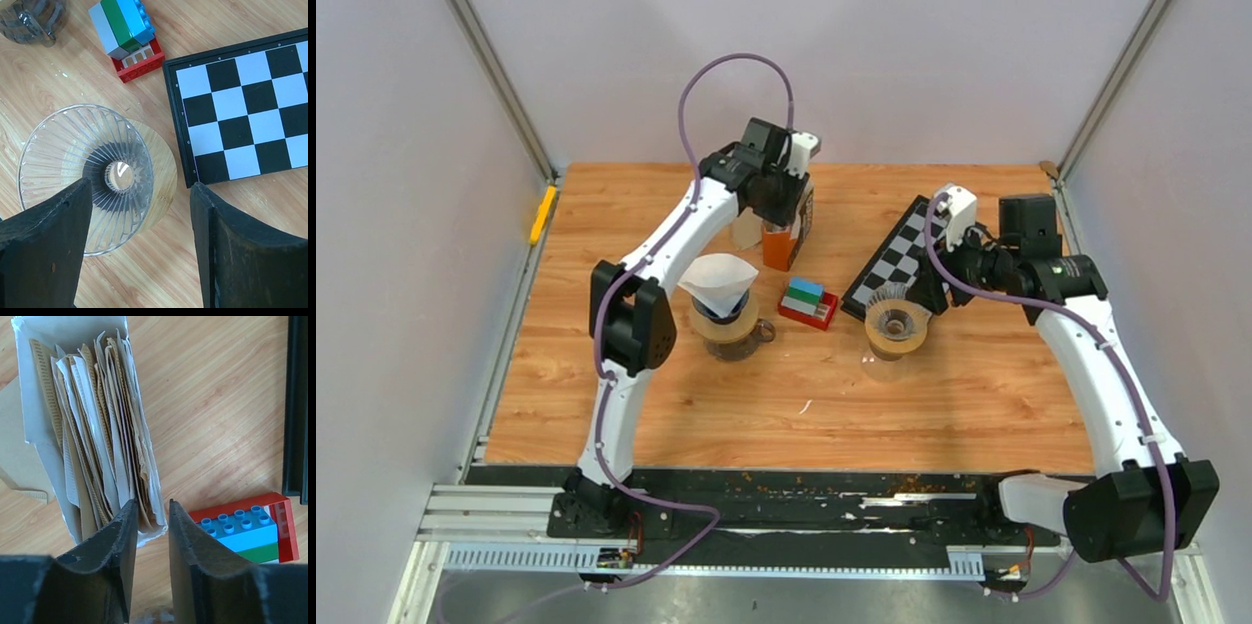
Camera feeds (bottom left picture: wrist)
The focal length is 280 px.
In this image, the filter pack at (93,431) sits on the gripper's left.
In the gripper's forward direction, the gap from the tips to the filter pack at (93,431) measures 0.04 m.
